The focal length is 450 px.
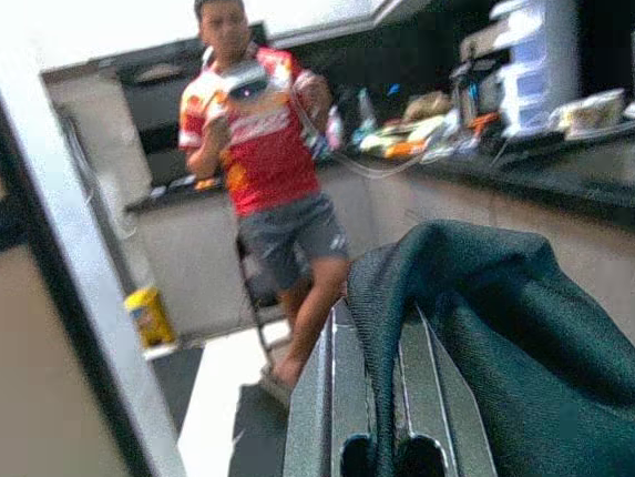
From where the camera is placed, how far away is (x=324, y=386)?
7.7 cm

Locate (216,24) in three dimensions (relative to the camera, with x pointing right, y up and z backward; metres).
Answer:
(-0.310, 0.657, -1.395)

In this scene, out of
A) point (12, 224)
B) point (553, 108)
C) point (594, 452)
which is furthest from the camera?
point (553, 108)

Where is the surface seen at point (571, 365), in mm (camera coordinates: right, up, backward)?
(59, -29, -105)

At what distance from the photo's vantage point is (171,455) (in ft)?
4.095

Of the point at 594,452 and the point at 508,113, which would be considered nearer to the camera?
the point at 594,452

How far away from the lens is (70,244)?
3.252ft

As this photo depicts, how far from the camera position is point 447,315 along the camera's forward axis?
4.18 inches

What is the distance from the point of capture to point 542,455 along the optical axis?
3.54 inches

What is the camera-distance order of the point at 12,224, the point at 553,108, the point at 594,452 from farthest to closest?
the point at 553,108
the point at 12,224
the point at 594,452

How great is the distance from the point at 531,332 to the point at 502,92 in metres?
1.539

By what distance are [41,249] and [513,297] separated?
100.3 cm

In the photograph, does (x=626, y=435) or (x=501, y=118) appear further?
(x=501, y=118)

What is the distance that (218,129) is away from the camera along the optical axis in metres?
1.342

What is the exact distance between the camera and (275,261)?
152.5 centimetres

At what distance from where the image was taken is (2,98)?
895mm

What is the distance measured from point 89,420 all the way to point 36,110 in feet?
2.235

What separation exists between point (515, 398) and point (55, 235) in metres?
1.035

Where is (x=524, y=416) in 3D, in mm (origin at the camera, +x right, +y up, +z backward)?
(43, -37, -94)

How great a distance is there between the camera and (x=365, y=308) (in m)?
0.093

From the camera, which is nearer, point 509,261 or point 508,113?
point 509,261
